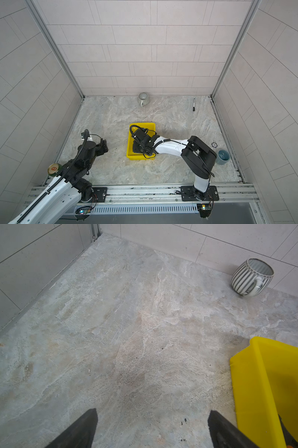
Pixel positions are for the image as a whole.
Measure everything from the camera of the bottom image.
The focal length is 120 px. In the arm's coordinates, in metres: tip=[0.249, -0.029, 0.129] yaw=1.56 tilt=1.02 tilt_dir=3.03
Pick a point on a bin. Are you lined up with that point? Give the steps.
Bin: pixel (289, 379)
Spot straight below the gripper: (139, 418)
Error right in the picture ≈ 0.330 m
Error up in the picture ≈ 0.071 m
Picture right, in the arm's axes = (cos(yaw), sin(yaw)) = (cos(1.56), sin(1.56)) = (0.011, 1.000)
Picture up, in the arm's axes = (-sin(yaw), cos(yaw)) = (-1.000, 0.011)
Move = error right * picture right + error up * picture up = 0.330 * (0.011, 1.000) + 0.071 * (-1.000, 0.011) = (-0.067, 0.331) m
Goal = tip + move = (0.249, -0.029) + (-0.067, 0.331) = (0.182, 0.302) m
Length of the move = sqrt((-0.067)^2 + 0.331^2) = 0.338 m
Lined up (within 0.02 m)? 0.338 >= 0.02, so no
